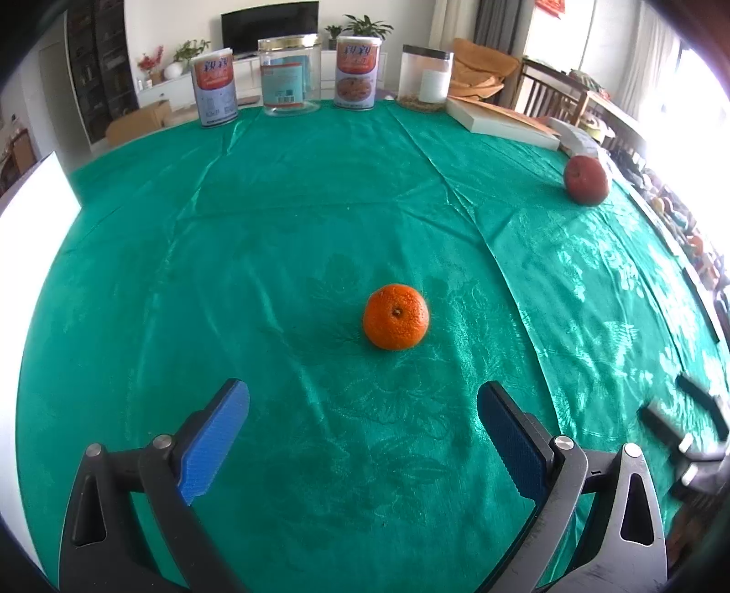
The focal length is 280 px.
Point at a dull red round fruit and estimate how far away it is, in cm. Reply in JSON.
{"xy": [584, 175], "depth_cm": 22.8}
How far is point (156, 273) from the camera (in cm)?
16.0
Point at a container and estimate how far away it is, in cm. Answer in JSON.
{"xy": [424, 69], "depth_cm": 31.0}
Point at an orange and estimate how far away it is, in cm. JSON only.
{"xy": [396, 314], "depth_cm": 12.9}
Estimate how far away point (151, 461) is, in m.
0.05
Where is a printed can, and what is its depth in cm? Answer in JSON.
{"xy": [356, 73], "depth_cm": 29.5}
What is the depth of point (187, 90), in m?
1.56
